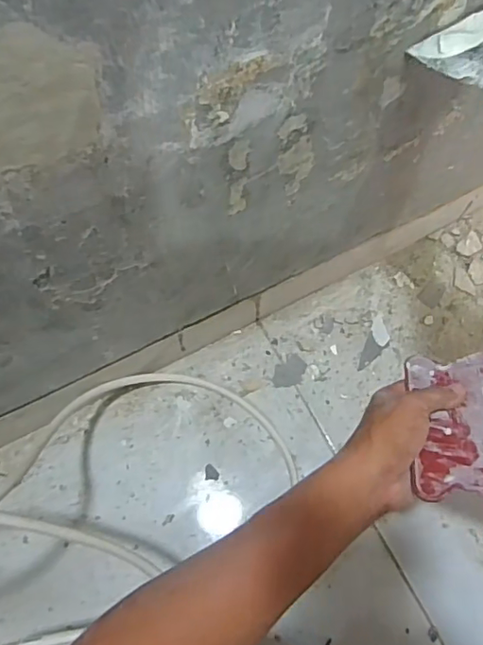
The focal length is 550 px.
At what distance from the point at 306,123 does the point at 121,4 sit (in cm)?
16.2

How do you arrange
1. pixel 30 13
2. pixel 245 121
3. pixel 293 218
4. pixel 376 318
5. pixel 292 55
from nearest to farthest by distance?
pixel 30 13, pixel 292 55, pixel 245 121, pixel 293 218, pixel 376 318

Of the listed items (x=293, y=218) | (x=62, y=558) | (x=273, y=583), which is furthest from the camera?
(x=62, y=558)

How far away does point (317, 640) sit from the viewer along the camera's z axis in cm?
56.2

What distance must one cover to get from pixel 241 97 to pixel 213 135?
30mm

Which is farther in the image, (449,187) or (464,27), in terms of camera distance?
(449,187)

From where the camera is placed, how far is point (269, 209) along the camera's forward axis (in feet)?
1.48

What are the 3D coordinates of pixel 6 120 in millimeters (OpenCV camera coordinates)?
(-104, -91, 262)

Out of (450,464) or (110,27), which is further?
(450,464)

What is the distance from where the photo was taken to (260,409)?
0.65 metres

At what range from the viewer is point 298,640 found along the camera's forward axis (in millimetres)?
561

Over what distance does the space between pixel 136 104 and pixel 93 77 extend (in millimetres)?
31

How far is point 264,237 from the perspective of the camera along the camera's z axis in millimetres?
487

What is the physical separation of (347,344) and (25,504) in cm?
39.4

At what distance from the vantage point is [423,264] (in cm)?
70.3

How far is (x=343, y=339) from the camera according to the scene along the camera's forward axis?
0.67m

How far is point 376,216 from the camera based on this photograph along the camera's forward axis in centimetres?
56.1

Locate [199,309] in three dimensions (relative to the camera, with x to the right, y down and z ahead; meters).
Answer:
(-0.039, -0.013, 0.568)

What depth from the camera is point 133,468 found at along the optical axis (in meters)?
0.63

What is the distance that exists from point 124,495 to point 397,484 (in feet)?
1.07

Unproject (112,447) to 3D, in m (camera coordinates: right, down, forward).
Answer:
(-0.139, 0.138, 0.633)

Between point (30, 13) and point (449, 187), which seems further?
point (449, 187)

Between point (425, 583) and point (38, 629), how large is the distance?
39.8cm
